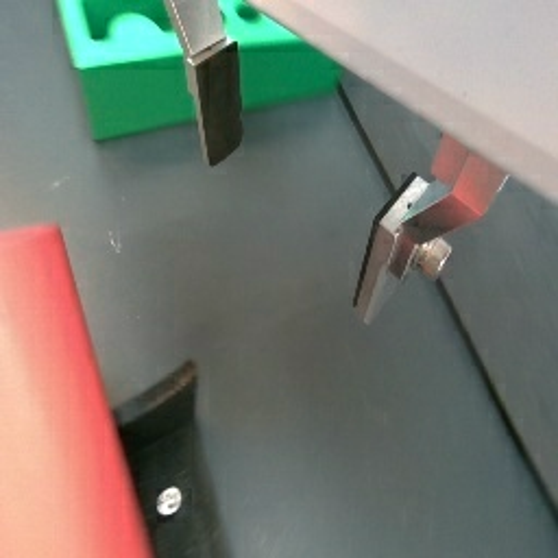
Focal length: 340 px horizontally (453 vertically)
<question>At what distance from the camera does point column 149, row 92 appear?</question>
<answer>Approximately 9.9 inches.</answer>
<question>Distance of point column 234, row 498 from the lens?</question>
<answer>Maybe 7.6 inches.</answer>
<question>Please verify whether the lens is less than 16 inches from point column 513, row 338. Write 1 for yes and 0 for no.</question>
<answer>1</answer>
